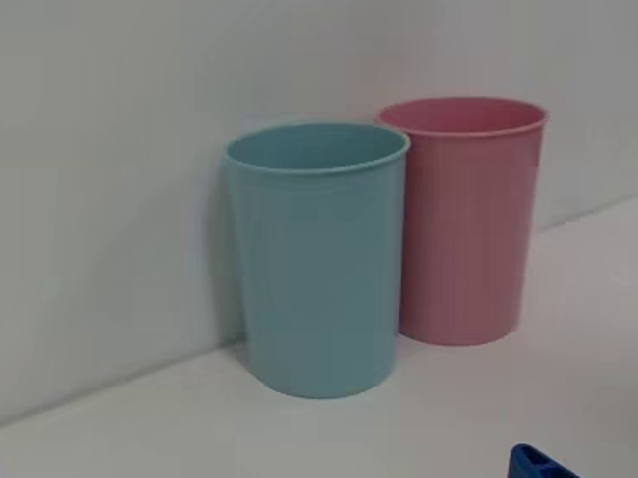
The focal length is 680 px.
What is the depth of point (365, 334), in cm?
60.9
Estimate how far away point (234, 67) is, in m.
0.63
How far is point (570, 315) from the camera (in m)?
0.73
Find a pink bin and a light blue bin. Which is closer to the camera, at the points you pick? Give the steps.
Pink bin: at (466, 217), depth ≈ 62.3 cm
Light blue bin: at (319, 258), depth ≈ 56.5 cm
Compare the depths: 56.5 < 62.3
Answer: light blue bin
